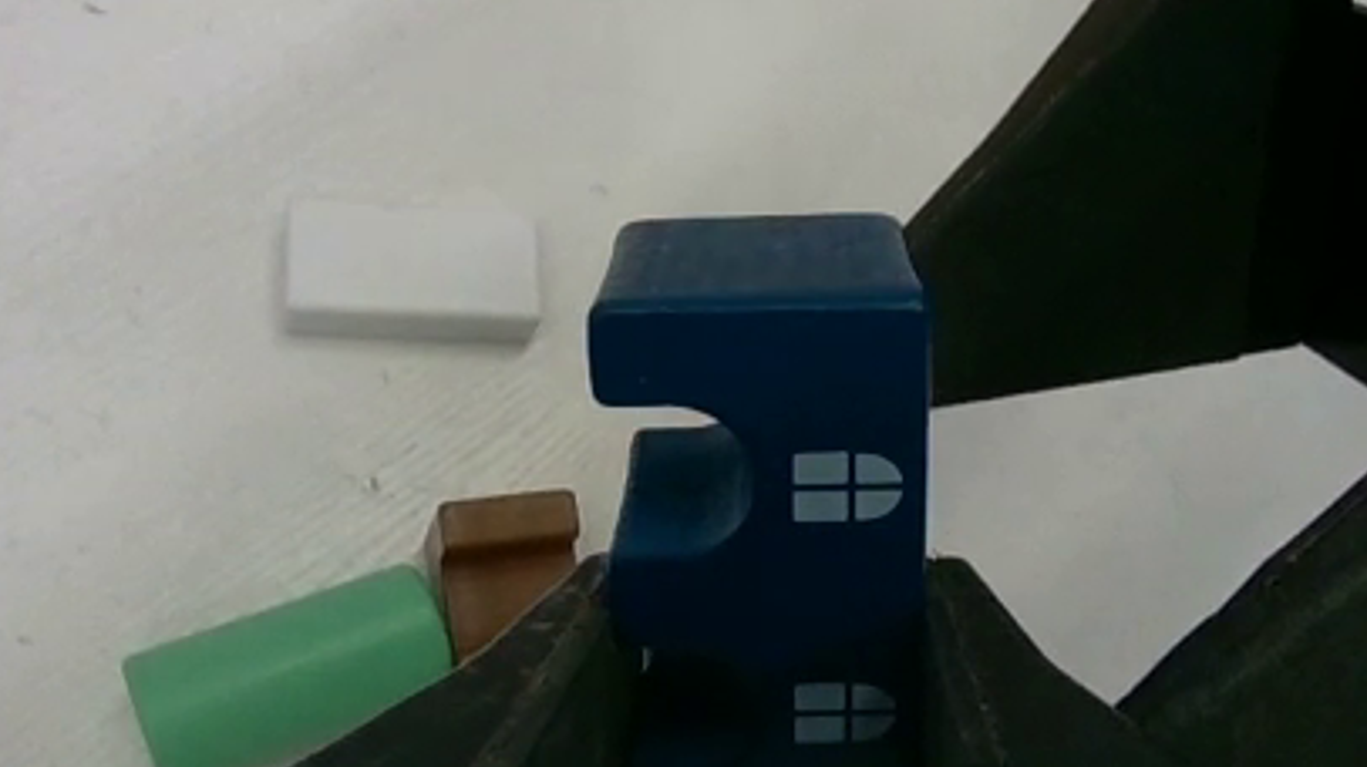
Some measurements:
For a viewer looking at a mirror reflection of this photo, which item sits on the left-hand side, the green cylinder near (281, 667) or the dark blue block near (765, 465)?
The dark blue block
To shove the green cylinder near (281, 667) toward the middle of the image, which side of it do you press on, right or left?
Left
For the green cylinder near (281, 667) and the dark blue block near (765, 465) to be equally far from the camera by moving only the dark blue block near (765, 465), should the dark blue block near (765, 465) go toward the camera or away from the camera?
Away from the camera
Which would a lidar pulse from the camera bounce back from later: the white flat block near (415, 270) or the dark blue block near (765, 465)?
The white flat block
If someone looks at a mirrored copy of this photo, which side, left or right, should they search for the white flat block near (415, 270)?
Right
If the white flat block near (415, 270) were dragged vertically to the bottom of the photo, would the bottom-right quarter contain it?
No
